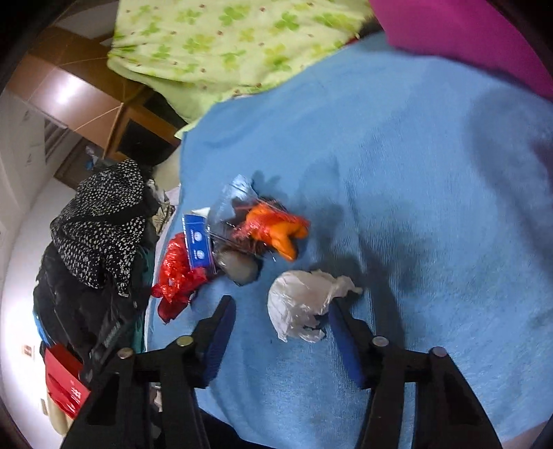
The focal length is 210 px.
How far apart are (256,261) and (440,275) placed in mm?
176

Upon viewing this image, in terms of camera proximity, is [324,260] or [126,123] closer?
[324,260]

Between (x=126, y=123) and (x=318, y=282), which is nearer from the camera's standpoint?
(x=318, y=282)

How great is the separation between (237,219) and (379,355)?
0.671ft

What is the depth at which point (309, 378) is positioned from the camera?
6.00 inches

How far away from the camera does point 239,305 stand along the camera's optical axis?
24.1 cm

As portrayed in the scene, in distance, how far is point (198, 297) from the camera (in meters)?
0.307

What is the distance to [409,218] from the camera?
144mm

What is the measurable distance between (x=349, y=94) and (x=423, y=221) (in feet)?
0.780

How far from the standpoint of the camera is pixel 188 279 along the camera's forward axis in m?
0.255

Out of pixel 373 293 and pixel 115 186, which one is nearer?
pixel 373 293

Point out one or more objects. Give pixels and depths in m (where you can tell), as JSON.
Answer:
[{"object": "red box", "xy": [65, 383]}, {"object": "crumpled white plastic bag", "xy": [300, 304], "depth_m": 0.142}, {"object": "orange wrapper", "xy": [276, 227], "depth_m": 0.184}, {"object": "red bag", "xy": [176, 272], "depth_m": 0.271}, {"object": "blue carton", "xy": [196, 241], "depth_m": 0.252}]

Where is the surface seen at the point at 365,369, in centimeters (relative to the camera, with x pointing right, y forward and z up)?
(3.2, 6.4, -4.7)

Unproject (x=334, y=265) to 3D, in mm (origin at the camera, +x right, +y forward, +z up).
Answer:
(46, 177, -19)

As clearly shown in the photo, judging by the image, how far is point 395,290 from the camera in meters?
0.135

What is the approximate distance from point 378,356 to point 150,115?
44.79 inches

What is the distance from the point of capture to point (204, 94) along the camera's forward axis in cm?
75.9

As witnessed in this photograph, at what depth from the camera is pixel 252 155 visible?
37.5 centimetres
